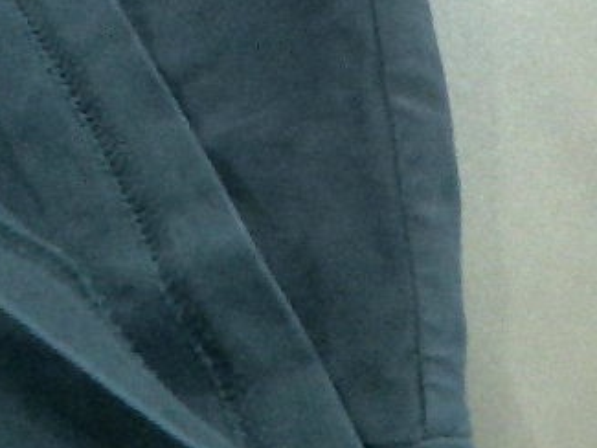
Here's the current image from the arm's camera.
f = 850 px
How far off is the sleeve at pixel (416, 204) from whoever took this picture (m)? 0.182 m or so.
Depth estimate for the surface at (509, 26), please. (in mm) Close to 196 mm.
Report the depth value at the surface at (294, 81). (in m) The depth is 0.192 m.
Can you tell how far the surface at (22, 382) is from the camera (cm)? 17.8 cm or so.
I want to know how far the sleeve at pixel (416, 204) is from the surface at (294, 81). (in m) I'd say 0.039 m.
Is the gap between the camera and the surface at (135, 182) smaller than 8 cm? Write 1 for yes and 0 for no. 0
